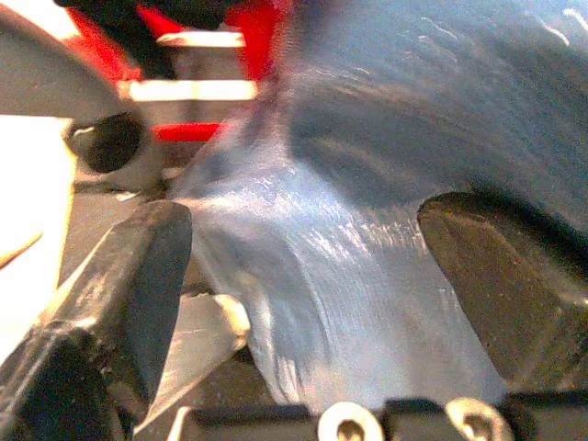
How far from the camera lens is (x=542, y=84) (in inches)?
2.27

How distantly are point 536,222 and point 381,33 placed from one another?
0.161 ft

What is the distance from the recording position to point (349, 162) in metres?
0.127

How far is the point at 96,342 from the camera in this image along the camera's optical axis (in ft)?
0.178

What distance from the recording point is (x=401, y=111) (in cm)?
8.6

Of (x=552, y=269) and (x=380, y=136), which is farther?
(x=380, y=136)

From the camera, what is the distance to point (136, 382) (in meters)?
0.062

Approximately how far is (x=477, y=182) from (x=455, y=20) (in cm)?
3.6

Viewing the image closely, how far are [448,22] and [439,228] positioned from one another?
45 millimetres

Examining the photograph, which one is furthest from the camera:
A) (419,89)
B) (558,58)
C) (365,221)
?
(365,221)

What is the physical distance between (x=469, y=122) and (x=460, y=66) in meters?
0.012

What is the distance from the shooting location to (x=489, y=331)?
79mm

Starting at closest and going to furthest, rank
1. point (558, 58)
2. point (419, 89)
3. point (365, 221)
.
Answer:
point (558, 58), point (419, 89), point (365, 221)

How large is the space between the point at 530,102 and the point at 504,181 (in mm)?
20

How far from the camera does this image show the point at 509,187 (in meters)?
0.076

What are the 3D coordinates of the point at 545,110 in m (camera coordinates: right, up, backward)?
(0.040, 0.017, -0.059)

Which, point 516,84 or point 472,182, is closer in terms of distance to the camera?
point 516,84

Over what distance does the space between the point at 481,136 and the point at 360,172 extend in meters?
0.054

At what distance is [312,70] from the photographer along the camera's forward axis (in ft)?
0.344

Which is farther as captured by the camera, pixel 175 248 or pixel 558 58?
pixel 175 248

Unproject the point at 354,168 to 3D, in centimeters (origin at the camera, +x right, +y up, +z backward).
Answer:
(2.0, 1.6, -12.7)

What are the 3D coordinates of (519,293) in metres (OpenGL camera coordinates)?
(0.040, -0.014, -0.066)

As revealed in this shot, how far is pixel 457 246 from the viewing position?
0.276 feet
